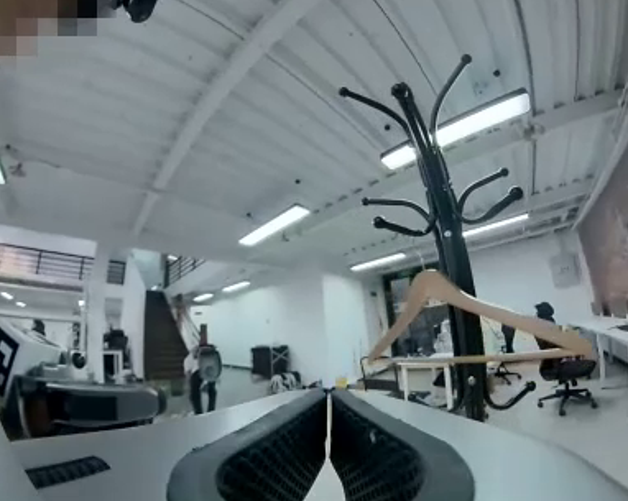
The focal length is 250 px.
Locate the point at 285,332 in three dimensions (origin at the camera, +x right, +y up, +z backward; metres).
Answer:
(-0.597, -1.678, -4.888)

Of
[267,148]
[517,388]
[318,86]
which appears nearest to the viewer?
[318,86]

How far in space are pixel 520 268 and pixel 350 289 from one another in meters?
3.494

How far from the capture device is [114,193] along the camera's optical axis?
2.561 m

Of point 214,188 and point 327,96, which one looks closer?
point 327,96

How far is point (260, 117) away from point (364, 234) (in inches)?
117.24

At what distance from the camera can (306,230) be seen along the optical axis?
11.688ft

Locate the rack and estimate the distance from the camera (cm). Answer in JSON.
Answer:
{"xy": [451, 247], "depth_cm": 38.9}

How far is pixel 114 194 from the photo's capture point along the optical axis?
260.4 cm

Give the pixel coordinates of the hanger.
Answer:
(467, 306)

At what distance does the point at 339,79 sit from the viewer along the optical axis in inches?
63.80

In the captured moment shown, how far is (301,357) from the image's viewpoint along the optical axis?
4584 mm

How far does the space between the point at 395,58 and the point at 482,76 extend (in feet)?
2.363

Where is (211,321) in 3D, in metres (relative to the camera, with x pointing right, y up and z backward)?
(-2.642, -1.779, -5.952)

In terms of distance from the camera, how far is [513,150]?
7.353 feet

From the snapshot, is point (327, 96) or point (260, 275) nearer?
point (327, 96)

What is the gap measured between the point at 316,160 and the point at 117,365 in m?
5.332

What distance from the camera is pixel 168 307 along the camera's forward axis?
222.09 inches

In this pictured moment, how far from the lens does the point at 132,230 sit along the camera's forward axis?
336.2 centimetres
